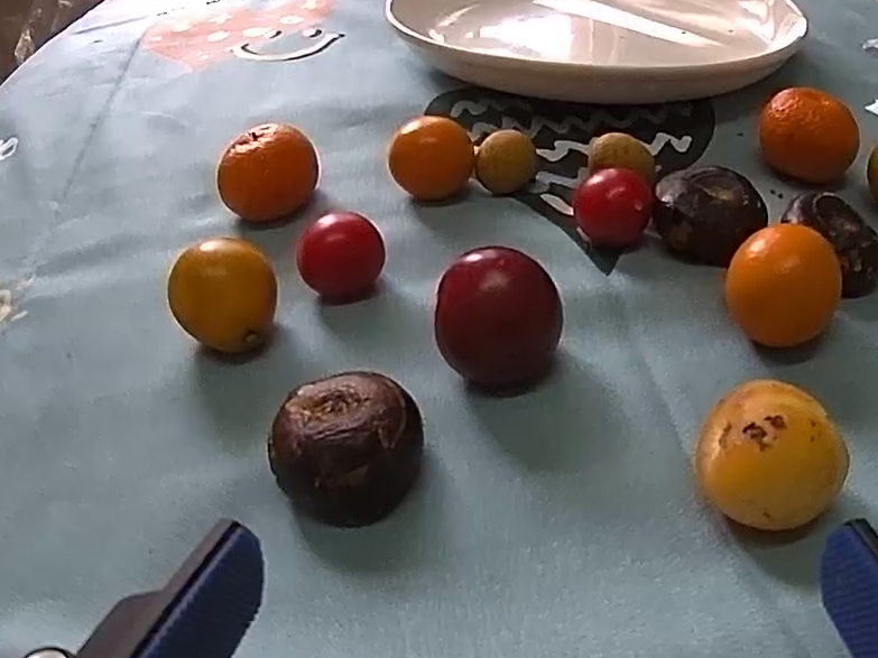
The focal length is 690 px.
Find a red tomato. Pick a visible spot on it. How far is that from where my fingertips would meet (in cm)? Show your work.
Where the fingertips would meet: pixel (537, 507), depth ≈ 13.1 cm
Red tomato: pixel (342, 251), depth ≈ 22.6 cm
Forward = object depth - fingertip depth = 22.6 - 13.1 = 9.5 cm
Right of the fingertips ≈ -6.6 cm
Down from the fingertips ≈ -6.0 cm
Total distance = √(forward² + right² + down²) = √(9.5² + (-6.6)² + (-6.0)²) = 13.0 cm
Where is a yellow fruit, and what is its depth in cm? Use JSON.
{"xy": [772, 459], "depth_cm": 14.8}
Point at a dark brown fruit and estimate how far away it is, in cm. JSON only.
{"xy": [348, 438], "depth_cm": 16.6}
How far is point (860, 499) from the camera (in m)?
0.168
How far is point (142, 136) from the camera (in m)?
0.333
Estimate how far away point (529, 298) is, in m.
0.192
